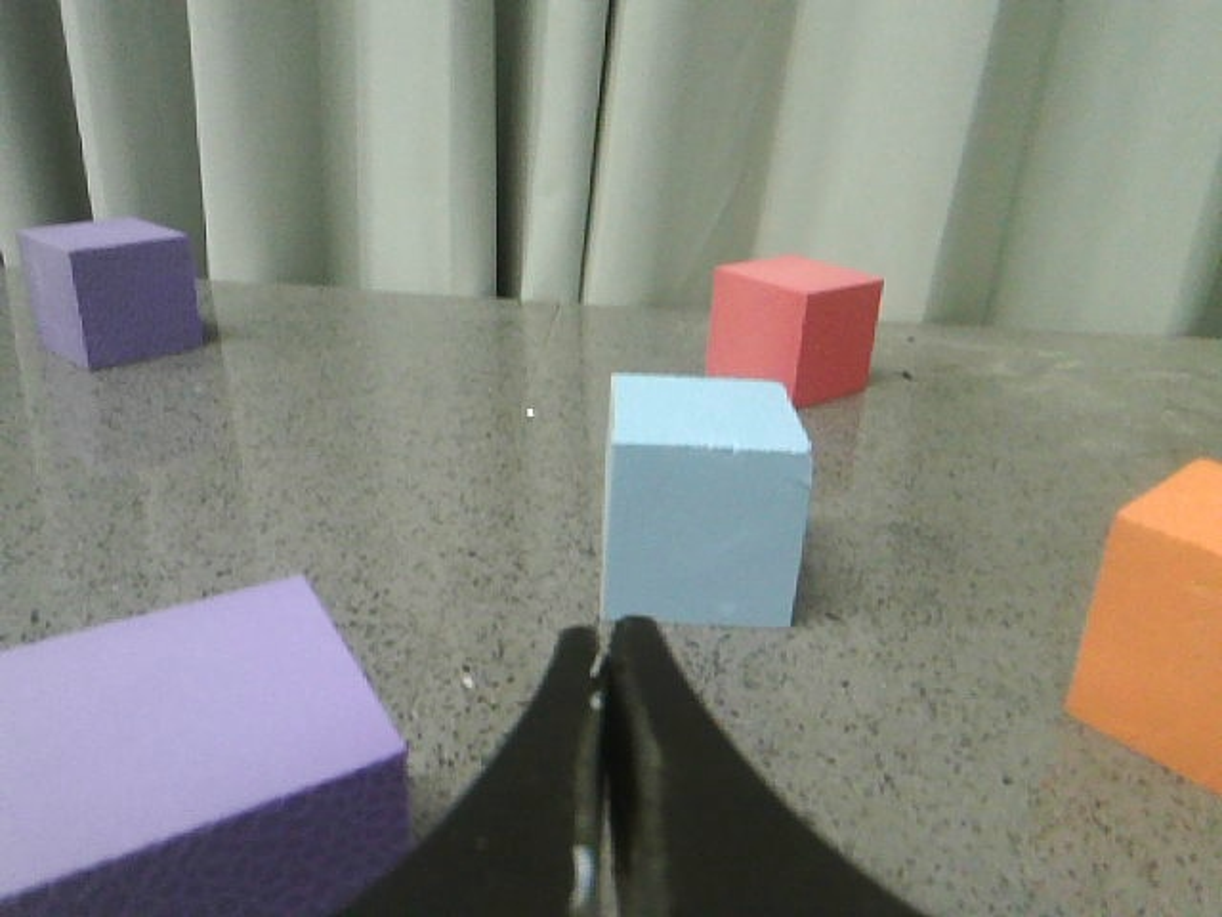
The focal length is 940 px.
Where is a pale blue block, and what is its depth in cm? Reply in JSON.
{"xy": [711, 469], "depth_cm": 27.3}
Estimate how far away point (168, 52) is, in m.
0.629
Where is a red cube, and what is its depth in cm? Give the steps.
Pixel: (795, 319)
Endpoints: (711, 317), (873, 343)
Apparent size = √((873 - 711)² + (343 - 317)²) = 164 px
Actual size ≈ 8.4 cm
Depth = focal length × actual size / apparent size = 940 × 8.4 / 164 = 48.1 cm
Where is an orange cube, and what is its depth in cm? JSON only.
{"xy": [1148, 679], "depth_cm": 24.2}
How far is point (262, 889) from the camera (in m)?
0.145
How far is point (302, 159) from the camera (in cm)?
63.7
